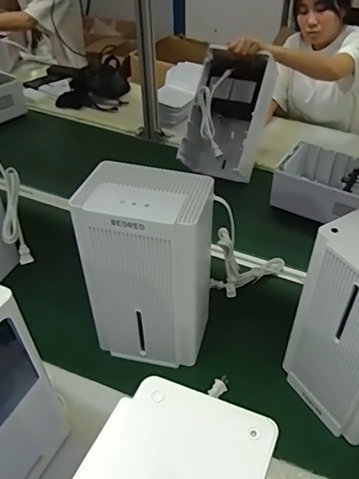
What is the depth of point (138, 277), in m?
0.684
